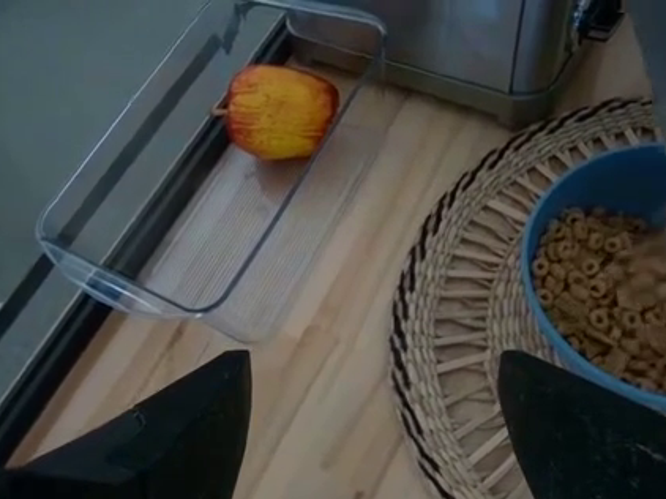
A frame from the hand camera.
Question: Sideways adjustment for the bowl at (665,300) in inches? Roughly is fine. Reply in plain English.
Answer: The lateral offset of the bowl at (665,300) from the gripper fingertips is 6 inches to the right.

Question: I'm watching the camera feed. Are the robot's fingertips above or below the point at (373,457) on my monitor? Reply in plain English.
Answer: The robot's fingertips appear above the point at (373,457) in the photo.

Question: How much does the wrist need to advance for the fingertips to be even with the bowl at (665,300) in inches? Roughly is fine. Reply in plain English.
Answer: To be level with the bowl at (665,300), the gripper must still advance 6 inches.

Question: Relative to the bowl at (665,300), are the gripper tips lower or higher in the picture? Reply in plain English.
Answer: In the picture, the gripper tips appear lower than the bowl at (665,300).

